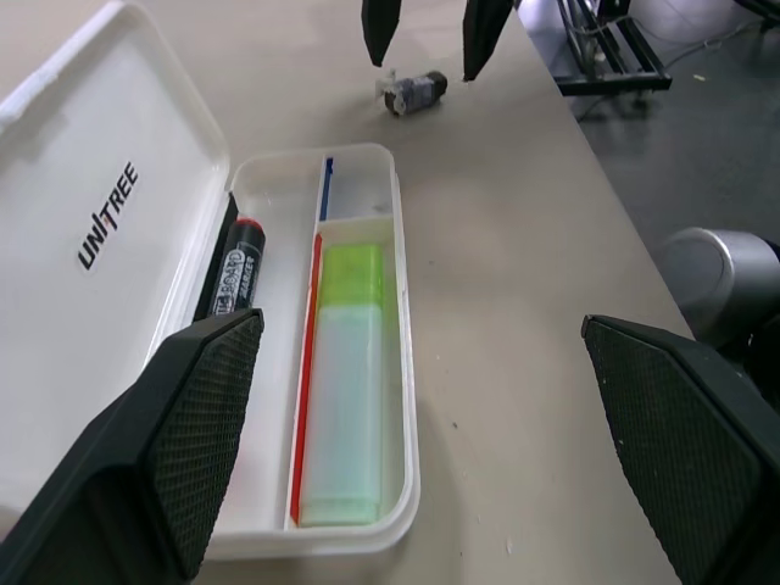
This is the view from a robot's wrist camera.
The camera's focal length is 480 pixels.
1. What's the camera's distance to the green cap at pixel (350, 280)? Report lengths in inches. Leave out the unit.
7.8
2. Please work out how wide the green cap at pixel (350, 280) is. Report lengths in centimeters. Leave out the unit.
2.5
